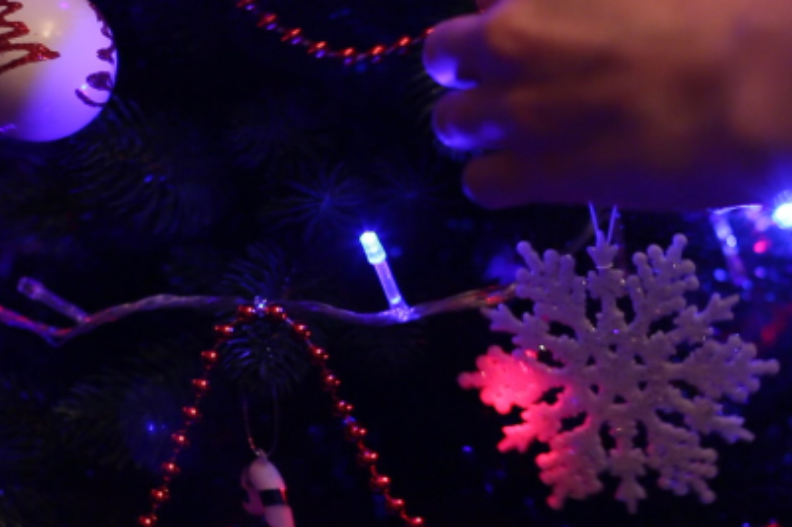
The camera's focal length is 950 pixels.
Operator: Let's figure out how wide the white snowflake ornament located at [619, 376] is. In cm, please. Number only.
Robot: 8.8
